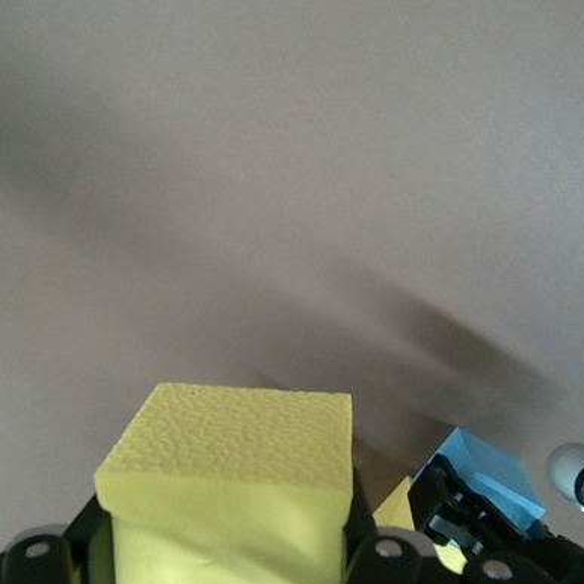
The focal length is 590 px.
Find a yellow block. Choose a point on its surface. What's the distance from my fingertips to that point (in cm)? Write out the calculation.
Where the fingertips would meet: pixel (233, 517), depth ≈ 16.4 cm
Yellow block: pixel (228, 485), depth ≈ 12.6 cm
Ahead = object depth − fingertip depth = 12.6 − 16.4 = -3.8 cm
Right of the fingertips ≈ 0.1 cm
Down from the fingertips ≈ -2.1 cm
Distance = √(ahead² + right² + down²) = √((-3.8)² + 0.1² + (-2.1)²) = 4.3 cm
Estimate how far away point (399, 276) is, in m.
0.414
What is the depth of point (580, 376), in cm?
43.1
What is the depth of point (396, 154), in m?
0.384
